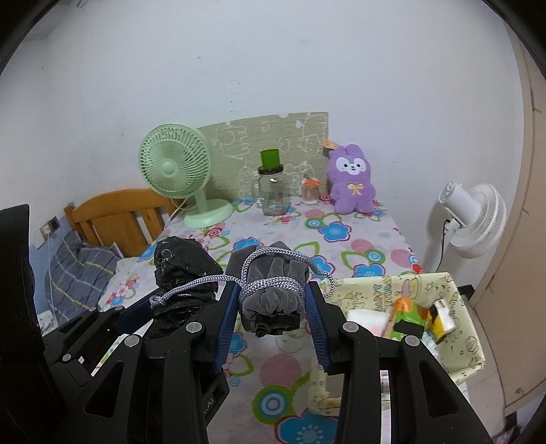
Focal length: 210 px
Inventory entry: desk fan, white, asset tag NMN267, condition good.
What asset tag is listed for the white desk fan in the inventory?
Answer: The asset tag listed for the white desk fan is NMN267.
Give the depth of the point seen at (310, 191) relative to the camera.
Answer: about 24.5 inches
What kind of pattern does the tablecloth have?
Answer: It has a colourful pattern of flowers and round shapes, with blue, pink and green among the colours.
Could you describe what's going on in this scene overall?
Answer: A table with a bright cloth stands against a plain pale wall, holding a green fan and a purple toy-like figure, with a wooden bench behind it on the left. A white fan and an open box of assorted items are on the right. Dark gripper parts with braided grey cord fill much of the foreground.
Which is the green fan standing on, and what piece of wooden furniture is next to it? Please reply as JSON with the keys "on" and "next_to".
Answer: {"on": "table", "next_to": "wooden bench"}
